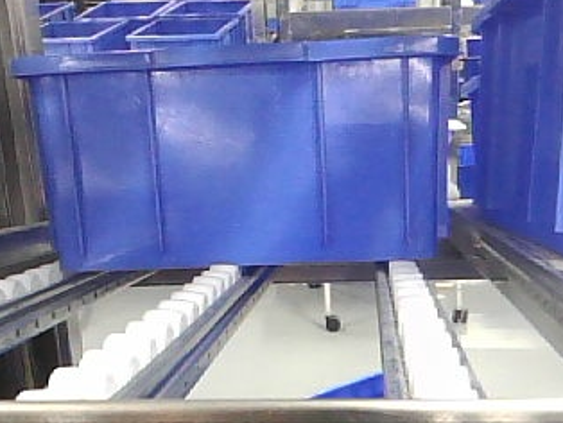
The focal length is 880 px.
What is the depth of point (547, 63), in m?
0.510
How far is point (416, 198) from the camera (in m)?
0.691
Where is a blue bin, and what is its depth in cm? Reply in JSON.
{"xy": [285, 151], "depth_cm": 68.2}
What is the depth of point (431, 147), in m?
0.678
